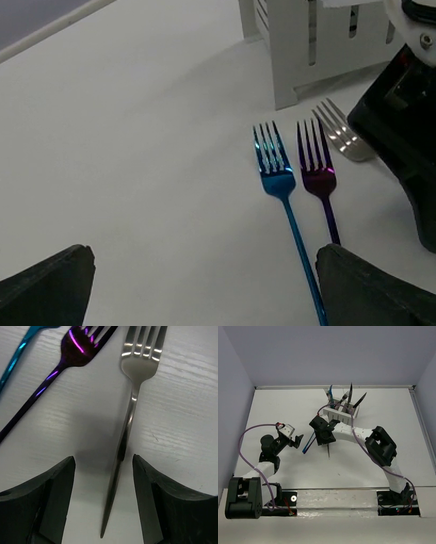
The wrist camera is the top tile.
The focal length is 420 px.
The horizontal offset in the image from the tool tip to the blue fork at x=291, y=223 is 0.056 m right.
From the fingertips, the distance to the caddy at x=286, y=20 comes to 0.208 m.
From the end effector fingertips to the purple fork at x=318, y=175 it is 0.179 m.
